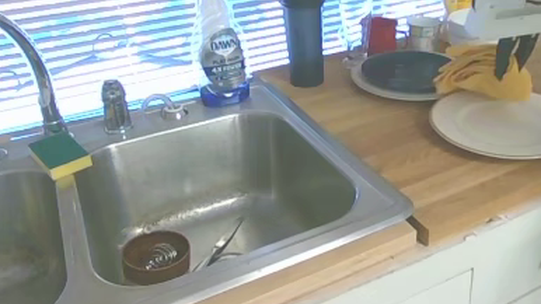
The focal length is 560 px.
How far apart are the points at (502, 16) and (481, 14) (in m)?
0.039
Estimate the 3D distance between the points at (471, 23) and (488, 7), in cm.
3.7
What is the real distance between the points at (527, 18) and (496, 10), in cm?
6.4
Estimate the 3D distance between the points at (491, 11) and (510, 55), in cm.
11.6
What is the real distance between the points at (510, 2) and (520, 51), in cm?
12.1
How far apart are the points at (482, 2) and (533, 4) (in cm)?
7.6
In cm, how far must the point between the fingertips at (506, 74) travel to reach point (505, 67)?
3.4
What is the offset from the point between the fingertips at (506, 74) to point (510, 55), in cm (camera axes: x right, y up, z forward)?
-0.7, 3.0, -4.6
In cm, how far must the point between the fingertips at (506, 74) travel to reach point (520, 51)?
5.6
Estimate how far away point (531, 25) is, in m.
0.857
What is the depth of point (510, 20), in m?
0.836
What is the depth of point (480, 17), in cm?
81.5
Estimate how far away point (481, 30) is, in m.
0.831
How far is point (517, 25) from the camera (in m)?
0.848
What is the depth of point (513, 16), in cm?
83.4
